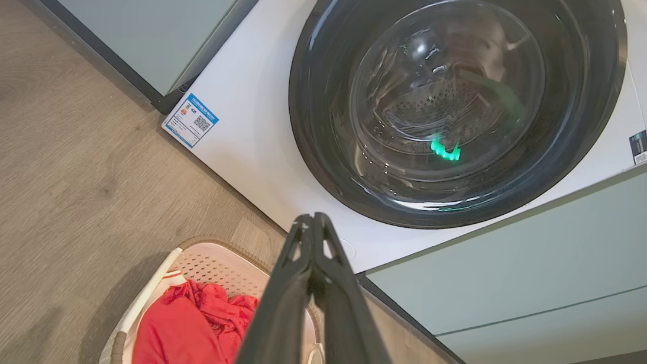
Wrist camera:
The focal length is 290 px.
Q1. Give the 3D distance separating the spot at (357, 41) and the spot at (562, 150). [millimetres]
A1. 375

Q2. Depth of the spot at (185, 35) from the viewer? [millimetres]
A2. 481

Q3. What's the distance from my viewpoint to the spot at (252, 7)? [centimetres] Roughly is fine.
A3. 44

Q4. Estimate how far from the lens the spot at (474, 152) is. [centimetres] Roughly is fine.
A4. 53

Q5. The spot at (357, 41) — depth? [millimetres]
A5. 430

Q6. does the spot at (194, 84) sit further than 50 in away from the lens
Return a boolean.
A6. False

